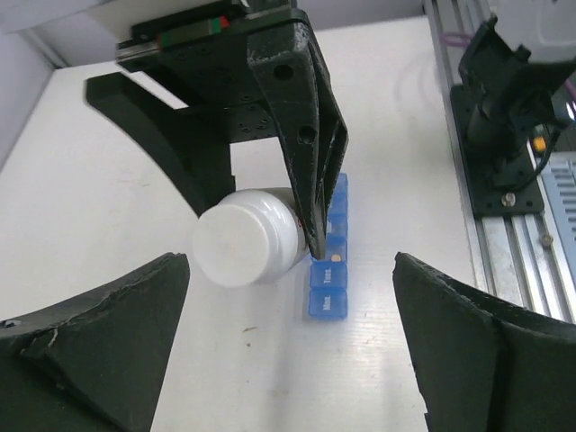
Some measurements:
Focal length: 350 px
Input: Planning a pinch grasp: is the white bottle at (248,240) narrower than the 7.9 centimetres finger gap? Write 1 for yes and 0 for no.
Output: 1
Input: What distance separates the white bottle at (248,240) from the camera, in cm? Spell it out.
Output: Sixteen centimetres.
